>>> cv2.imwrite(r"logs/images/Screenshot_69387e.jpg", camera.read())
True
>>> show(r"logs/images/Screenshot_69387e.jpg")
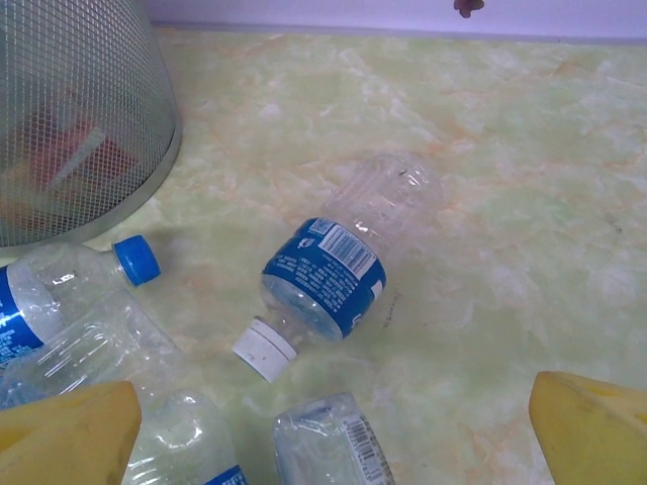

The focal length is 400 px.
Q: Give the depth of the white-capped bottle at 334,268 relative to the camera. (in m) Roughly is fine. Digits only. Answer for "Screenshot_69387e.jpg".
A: 0.21
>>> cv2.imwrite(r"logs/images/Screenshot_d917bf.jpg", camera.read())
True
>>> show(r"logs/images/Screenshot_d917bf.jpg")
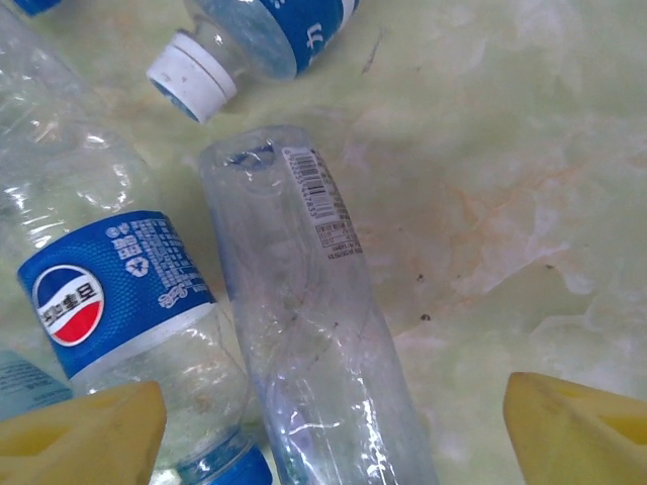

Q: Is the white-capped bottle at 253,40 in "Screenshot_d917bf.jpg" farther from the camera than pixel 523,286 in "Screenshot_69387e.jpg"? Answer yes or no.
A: no
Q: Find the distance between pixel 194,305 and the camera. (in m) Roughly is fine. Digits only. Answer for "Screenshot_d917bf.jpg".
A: 0.14
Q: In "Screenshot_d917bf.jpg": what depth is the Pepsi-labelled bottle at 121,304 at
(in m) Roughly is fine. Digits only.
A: 0.13
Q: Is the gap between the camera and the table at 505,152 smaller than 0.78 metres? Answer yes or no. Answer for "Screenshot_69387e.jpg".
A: yes
